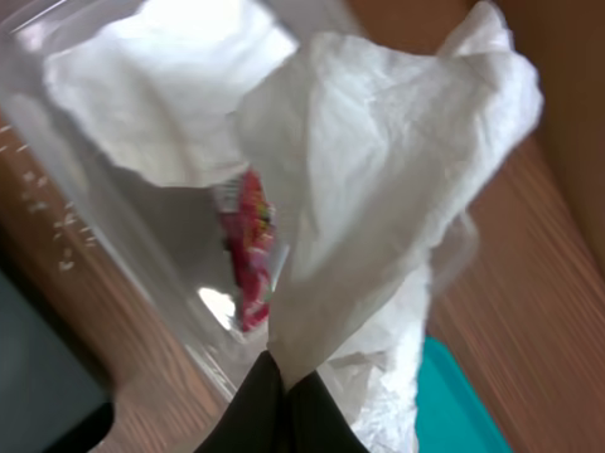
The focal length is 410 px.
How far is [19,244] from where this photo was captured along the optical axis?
289mm

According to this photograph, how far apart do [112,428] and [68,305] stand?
0.335 feet

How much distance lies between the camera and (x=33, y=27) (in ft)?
0.930

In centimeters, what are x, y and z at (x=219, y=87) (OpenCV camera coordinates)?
(-6.3, -10.6, 30.9)

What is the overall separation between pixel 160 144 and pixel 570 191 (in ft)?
1.243

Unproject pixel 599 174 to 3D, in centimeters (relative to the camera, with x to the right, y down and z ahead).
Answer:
(25.8, -4.6, 36.5)

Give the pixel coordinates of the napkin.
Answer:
(386, 164)

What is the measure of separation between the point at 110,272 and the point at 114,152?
9.1cm

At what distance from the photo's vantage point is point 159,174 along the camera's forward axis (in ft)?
1.011

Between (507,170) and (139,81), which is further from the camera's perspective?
(507,170)

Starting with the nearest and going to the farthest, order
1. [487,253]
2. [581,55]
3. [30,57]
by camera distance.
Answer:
[30,57]
[581,55]
[487,253]

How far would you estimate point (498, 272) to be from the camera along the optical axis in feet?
1.292

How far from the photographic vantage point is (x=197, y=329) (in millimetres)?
321

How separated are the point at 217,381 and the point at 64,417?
0.115m

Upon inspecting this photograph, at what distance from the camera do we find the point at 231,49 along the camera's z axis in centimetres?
31.1

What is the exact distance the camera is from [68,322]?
0.298 metres

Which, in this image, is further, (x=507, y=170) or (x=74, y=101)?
(x=507, y=170)

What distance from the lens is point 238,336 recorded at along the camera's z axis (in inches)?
12.87
